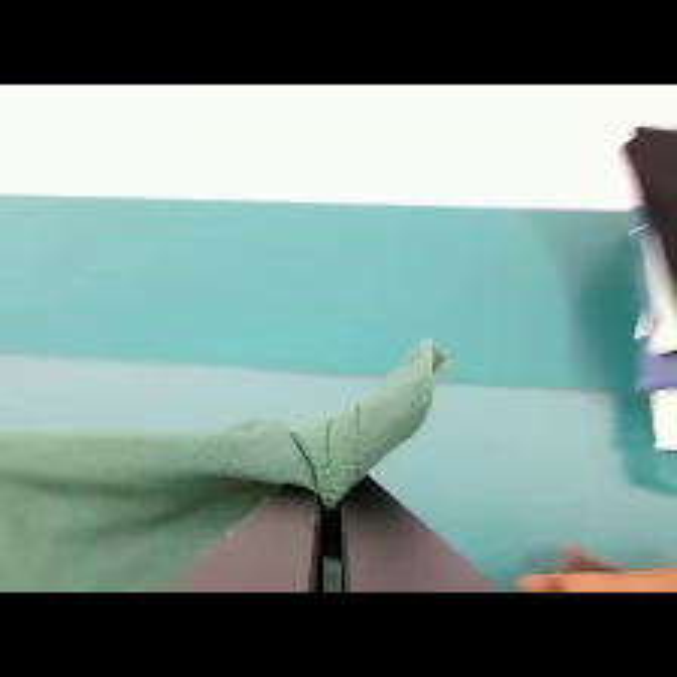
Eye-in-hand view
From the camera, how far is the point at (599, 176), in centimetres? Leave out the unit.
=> 93.4
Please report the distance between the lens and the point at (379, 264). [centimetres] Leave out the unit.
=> 89.7
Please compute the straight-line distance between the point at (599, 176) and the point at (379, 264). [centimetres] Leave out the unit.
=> 32.7
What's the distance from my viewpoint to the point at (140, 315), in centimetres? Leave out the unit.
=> 87.4
